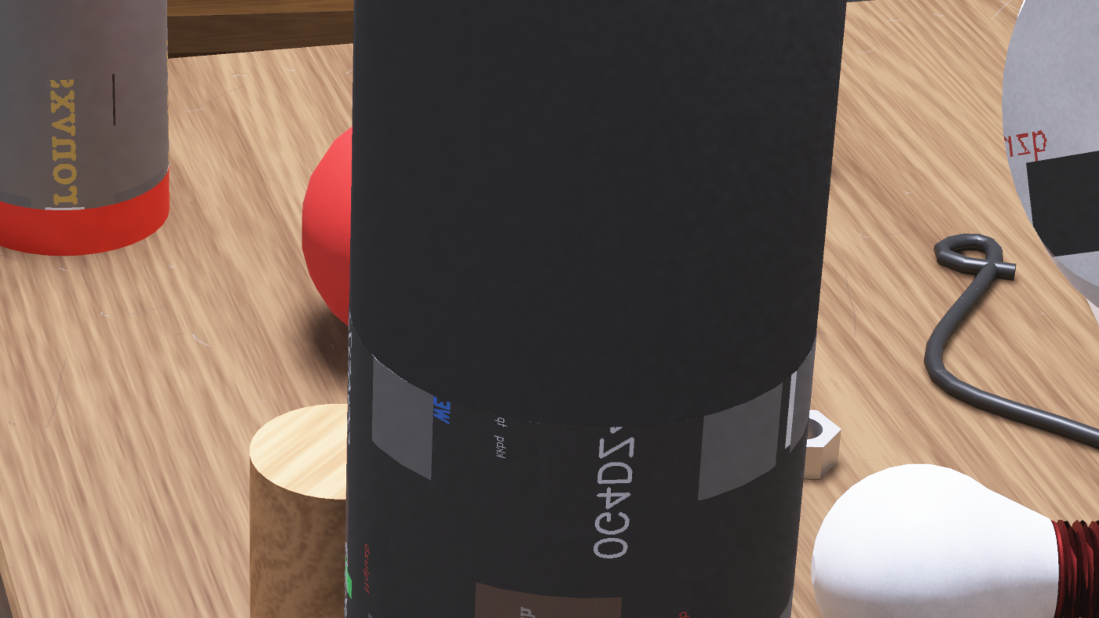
Query: What's the camera depth reading for point x=254, y=485?
Result: 27.4 inches
Query: What's the camera depth reading for point x=887, y=350?
Result: 36.8 inches
Query: What's the camera depth reading for point x=871, y=195?
Result: 40.2 inches
Query: What's the camera depth reading for point x=396, y=537?
Result: 24.1 inches
Query: What's the camera depth reading for point x=341, y=433?
Result: 27.9 inches
Query: What's the camera depth reading for point x=615, y=239?
Result: 22.2 inches
